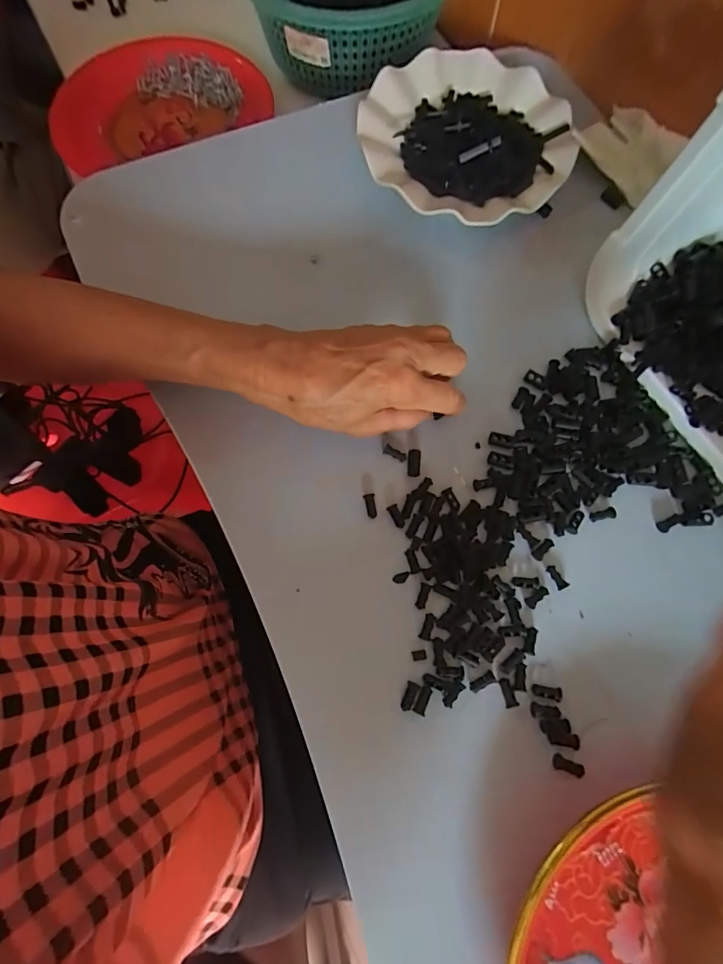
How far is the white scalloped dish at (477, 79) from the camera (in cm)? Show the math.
Edges: (357, 137), (575, 137)
True span ≈ 18.6 cm
Span in pixels = 575 - 357 = 218 px
Focal length ≈ 440 px
Depth = focal length * true span / span in pixels = 440 * 18.6 / 218 = 37.5 cm
